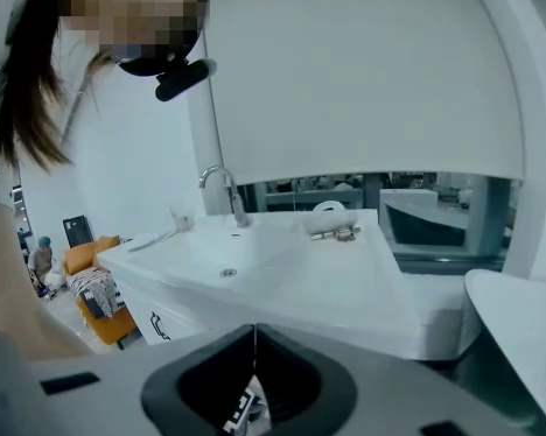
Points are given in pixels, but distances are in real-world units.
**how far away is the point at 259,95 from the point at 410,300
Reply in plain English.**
Close to 37.9 inches.

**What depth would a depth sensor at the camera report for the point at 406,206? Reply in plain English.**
Depth: 52.0 inches.

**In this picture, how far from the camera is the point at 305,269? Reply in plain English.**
15.1 inches from the camera.

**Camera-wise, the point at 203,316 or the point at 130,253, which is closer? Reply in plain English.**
Closer: the point at 203,316

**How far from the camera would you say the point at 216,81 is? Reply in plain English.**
Close to 33.2 inches.

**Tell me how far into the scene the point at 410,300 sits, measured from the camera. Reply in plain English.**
About 7.7 inches from the camera.

